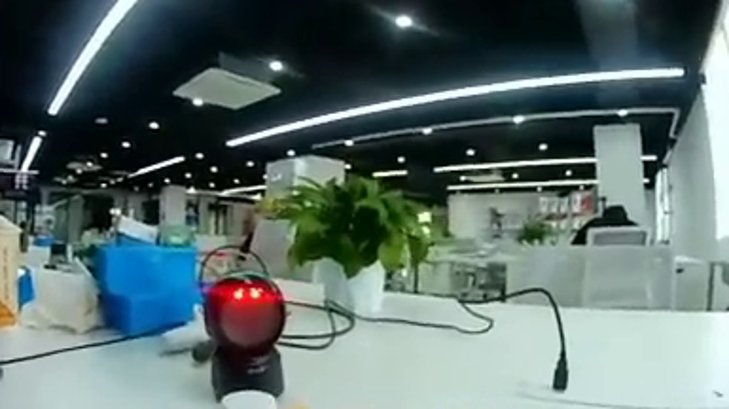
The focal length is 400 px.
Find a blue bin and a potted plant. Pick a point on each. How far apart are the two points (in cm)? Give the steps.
Blue bin: at (146, 279), depth ≈ 55.8 cm
Potted plant: at (360, 231), depth ≈ 82.7 cm
Offset across the image ≈ 34.1 cm
Depth offset = 82.7 - 55.8 = 26.9 cm
Straight-line distance = √(offset across the image² + depth offset²) = √(34.1² + 26.9²) = 43.4 cm
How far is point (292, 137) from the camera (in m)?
5.31
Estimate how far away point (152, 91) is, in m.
4.09
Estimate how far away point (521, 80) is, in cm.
383.4
